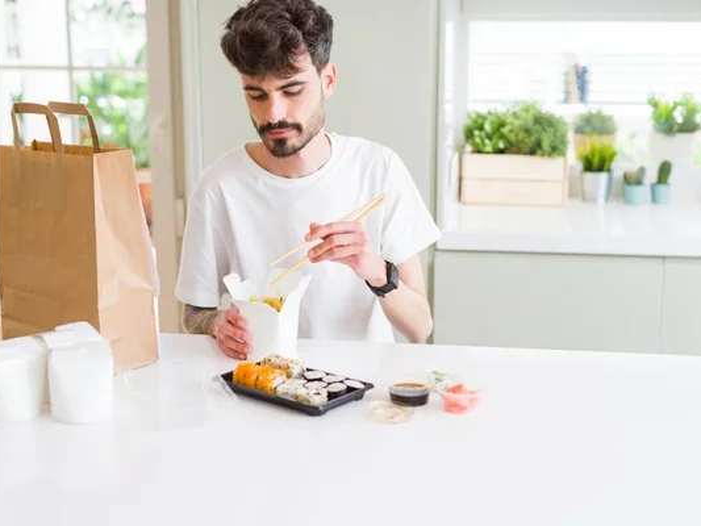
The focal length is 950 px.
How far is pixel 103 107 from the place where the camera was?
10.7 ft

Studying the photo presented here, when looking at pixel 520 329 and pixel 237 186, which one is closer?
pixel 237 186

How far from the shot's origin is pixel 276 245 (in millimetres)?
2099

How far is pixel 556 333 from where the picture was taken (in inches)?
111

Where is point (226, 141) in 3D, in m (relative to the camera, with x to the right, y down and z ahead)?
(-0.38, -0.37, 2.88)

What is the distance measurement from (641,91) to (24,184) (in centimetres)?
259

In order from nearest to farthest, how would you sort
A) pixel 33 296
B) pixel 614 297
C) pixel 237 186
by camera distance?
pixel 33 296, pixel 237 186, pixel 614 297

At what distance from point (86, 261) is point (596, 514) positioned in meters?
0.88

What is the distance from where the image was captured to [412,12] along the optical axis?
273 centimetres

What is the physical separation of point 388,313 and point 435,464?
778 millimetres

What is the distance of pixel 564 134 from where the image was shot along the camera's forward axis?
129 inches

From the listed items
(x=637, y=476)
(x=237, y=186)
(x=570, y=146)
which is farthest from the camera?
(x=570, y=146)

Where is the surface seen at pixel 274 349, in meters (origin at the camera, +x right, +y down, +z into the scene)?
(-0.13, 0.15, 1.66)

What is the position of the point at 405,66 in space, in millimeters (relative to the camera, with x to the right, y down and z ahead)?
(161, -572, 2759)

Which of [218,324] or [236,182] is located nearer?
[218,324]

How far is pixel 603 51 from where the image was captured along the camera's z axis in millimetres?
3524

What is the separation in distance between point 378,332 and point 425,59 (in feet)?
3.19

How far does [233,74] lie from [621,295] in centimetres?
132

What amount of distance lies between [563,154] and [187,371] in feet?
6.48

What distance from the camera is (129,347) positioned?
1638mm

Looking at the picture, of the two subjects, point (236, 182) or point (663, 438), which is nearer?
point (663, 438)

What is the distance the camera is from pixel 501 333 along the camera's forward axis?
112 inches

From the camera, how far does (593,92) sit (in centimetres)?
356
